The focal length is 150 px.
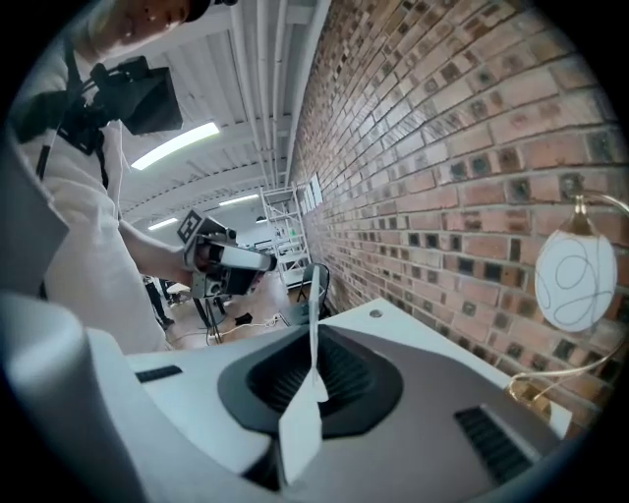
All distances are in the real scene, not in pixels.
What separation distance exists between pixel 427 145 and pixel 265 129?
2.038 meters

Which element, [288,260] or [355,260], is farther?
[288,260]

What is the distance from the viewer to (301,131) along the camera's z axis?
1.383 m

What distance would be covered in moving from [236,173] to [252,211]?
3.787 feet

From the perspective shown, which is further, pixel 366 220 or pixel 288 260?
pixel 288 260

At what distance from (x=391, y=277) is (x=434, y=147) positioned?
0.533 metres

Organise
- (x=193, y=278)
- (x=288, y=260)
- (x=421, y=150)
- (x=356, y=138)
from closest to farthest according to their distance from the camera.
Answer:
(x=193, y=278) < (x=421, y=150) < (x=356, y=138) < (x=288, y=260)

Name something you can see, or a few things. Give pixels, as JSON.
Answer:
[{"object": "round white card", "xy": [575, 281]}]

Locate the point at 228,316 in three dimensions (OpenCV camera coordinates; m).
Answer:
(-1.440, 1.139, 2.183)

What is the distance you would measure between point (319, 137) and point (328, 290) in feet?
5.662

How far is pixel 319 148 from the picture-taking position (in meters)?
1.051

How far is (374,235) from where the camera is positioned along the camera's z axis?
0.690 metres

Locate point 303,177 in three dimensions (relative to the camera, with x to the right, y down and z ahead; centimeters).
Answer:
(-13.6, -95.8, 183.5)

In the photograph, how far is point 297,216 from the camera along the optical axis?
9.098ft

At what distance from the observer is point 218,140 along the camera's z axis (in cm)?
173.2

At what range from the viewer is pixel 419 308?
485 mm

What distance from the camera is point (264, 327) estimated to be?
1.794 metres

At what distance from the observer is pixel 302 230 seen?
8.804 feet
